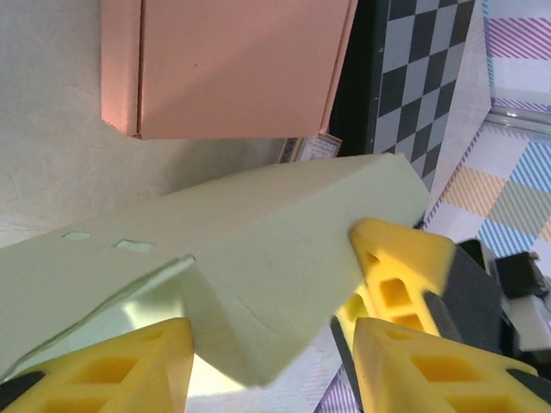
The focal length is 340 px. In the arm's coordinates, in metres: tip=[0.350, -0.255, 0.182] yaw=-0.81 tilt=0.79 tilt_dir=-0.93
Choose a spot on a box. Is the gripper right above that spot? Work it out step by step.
Box: at (195, 69)
Spot straight below the gripper: (273, 335)
Gap right in the picture ≈ 0.060 m, ignoring height (the point only appears left of the landing spot because of the viewpoint)
Gap up in the picture ≈ 0.051 m
Picture right, in the arm's axes = (cos(yaw), sin(yaw)) = (cos(-0.81), sin(-0.81)) = (0.689, -0.724)
Picture up, in the arm's axes = (-sin(yaw), cos(yaw)) = (0.724, 0.689)
Move = gap right * picture right + gap up * picture up = 0.060 * (0.689, -0.724) + 0.051 * (0.724, 0.689) = (0.078, -0.008) m
Target = tip + move = (0.350, -0.255) + (0.078, -0.008) = (0.428, -0.263) m
Distance to move = sqrt(0.078^2 + (-0.008)^2) = 0.078 m
Lined up (within 0.02 m)? 0.078 >= 0.02, so no
